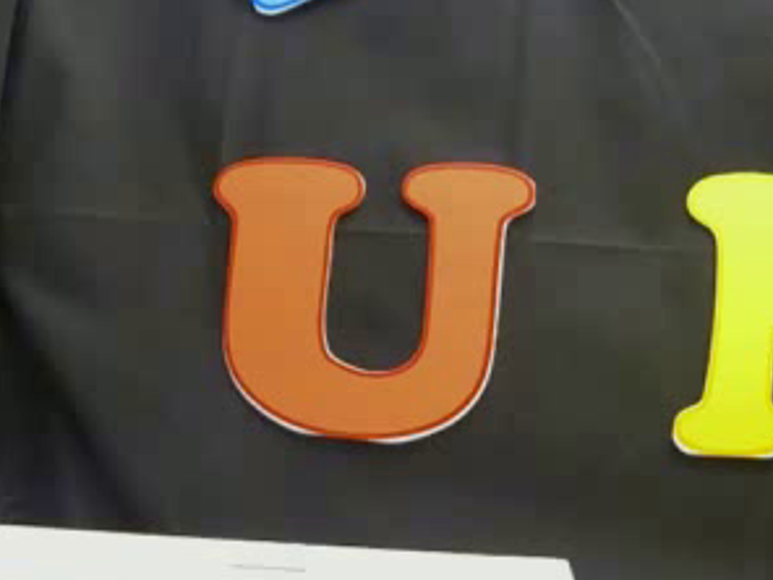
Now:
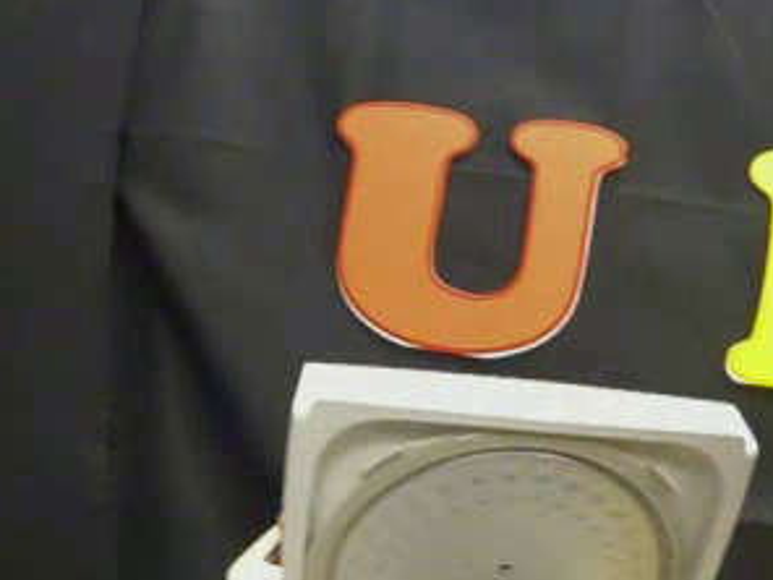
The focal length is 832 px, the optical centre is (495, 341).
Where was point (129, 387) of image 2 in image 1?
[29, 484]
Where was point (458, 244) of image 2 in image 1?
[353, 314]
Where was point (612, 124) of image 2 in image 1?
[518, 161]
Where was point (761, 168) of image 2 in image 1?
[700, 197]
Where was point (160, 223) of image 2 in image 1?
[38, 310]
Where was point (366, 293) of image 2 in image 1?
[257, 377]
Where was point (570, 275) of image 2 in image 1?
[481, 342]
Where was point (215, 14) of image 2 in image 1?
[83, 75]
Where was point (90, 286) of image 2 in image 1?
out of view
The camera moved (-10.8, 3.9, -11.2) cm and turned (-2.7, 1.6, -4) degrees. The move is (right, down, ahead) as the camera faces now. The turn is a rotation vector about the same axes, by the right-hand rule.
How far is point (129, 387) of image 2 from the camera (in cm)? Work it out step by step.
In image 1: (29, 484)
Lens distortion: too large to triangulate
Depth ≈ 86.6 cm
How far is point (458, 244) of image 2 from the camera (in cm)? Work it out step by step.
In image 1: (353, 314)
Lens distortion: too large to triangulate
Depth ≈ 87.0 cm
